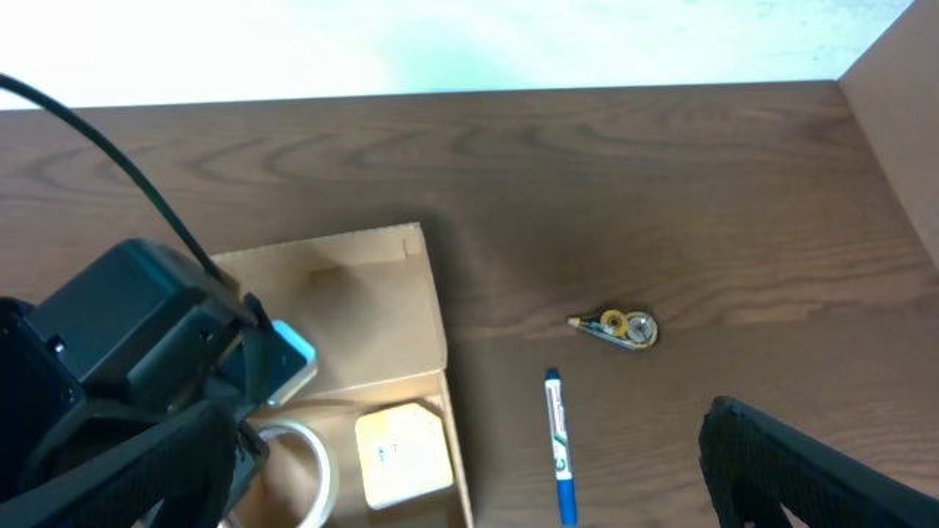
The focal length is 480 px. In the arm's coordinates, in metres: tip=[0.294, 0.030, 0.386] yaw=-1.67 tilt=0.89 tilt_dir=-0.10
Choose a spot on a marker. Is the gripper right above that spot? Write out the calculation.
Marker: pixel (552, 380)
Spot straight below the gripper: (462, 484)
Gap right in the image ≈ 0.090 m
Gap up in the image ≈ 0.098 m
Image right, in the arm's axes = (cos(yaw), sin(yaw)) = (cos(-1.67), sin(-1.67)) = (-0.099, -0.995)
Image up, in the arm's axes = (-sin(yaw), cos(yaw)) = (0.995, -0.099)
Move = gap right · image right + gap up · image up = 0.090 · (-0.099, -0.995) + 0.098 · (0.995, -0.099) = (0.089, -0.099) m
Target = tip + move = (0.294, 0.030) + (0.089, -0.099) = (0.383, -0.069) m
Length of the move = √(0.089² + (-0.099)²) = 0.133 m
Lined up (within 0.02 m)? 0.133 ≥ 0.02, so no
